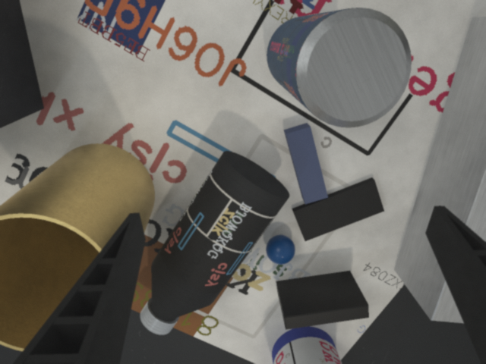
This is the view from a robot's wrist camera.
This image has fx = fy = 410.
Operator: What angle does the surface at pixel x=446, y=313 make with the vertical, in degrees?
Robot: ~90°.
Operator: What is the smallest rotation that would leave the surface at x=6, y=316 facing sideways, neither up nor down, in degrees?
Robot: ~0°.
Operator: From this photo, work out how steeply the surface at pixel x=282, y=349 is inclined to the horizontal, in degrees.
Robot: ~89°.
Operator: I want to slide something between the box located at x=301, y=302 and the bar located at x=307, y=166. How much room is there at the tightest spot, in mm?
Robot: ~78 millimetres.
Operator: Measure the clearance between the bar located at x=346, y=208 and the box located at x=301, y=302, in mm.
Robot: ~40 millimetres.
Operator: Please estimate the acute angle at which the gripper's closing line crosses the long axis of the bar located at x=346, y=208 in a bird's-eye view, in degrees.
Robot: ~21°.
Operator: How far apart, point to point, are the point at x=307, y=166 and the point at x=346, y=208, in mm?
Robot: ~56 millimetres.
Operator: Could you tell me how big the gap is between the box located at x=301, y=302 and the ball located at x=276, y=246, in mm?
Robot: ~26 millimetres.
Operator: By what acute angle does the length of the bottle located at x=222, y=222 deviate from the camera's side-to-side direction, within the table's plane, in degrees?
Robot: ~57°.
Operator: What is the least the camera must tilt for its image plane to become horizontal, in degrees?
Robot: ~21°.
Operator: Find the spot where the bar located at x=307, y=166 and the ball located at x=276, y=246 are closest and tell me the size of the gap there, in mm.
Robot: ~34 millimetres.
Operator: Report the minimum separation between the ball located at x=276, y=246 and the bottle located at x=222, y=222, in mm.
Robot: ~20 millimetres.
